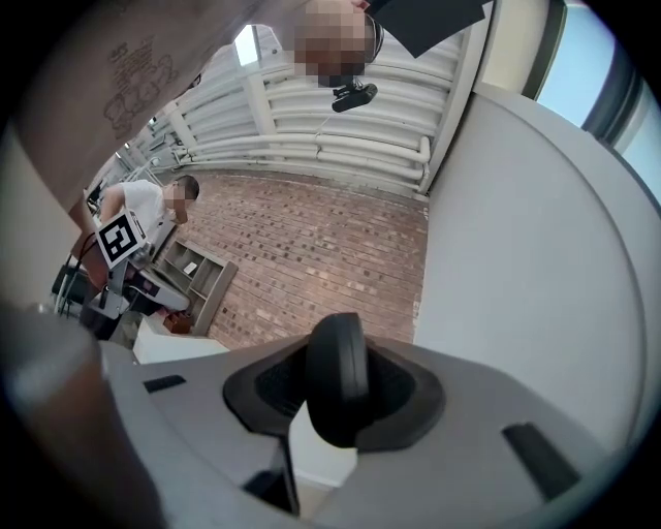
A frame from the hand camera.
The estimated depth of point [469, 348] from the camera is 41.3 cm.
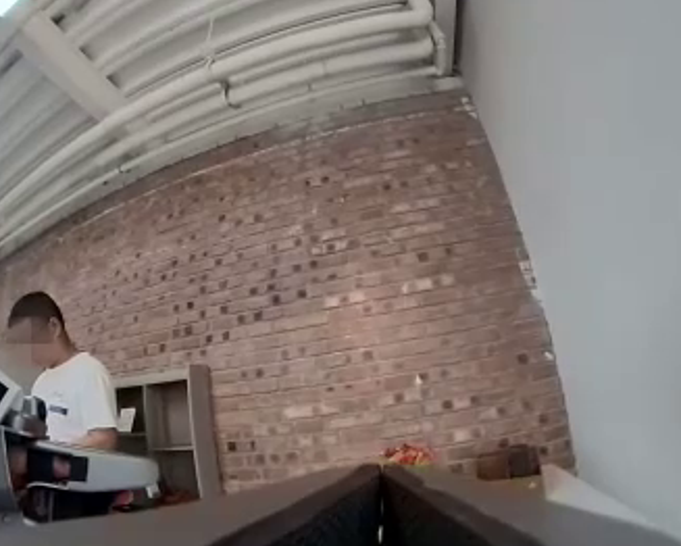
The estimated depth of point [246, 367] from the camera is 127.5 cm.
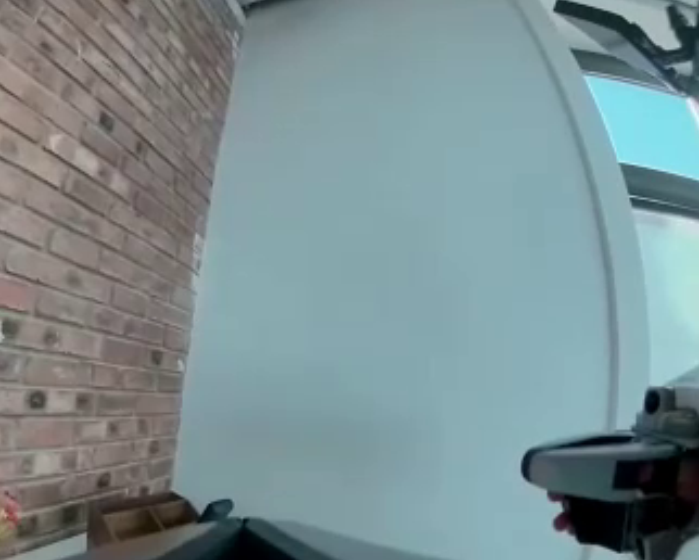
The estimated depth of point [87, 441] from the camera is 44.7 cm.
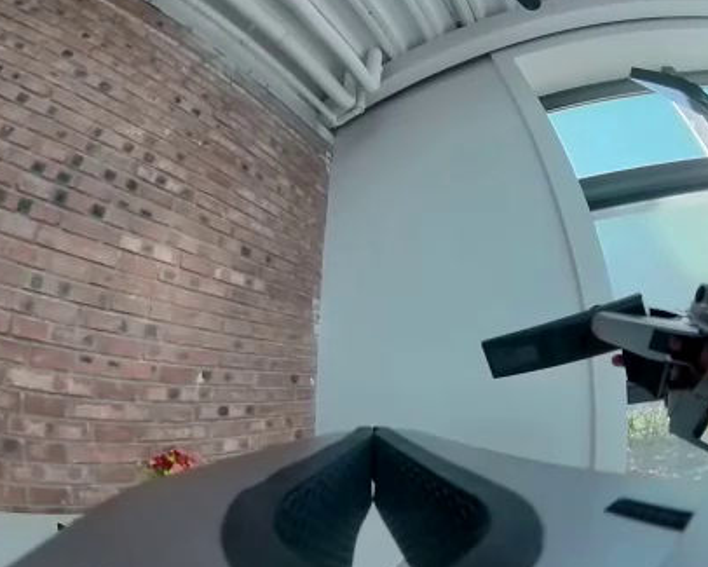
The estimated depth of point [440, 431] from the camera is 77.3 cm.
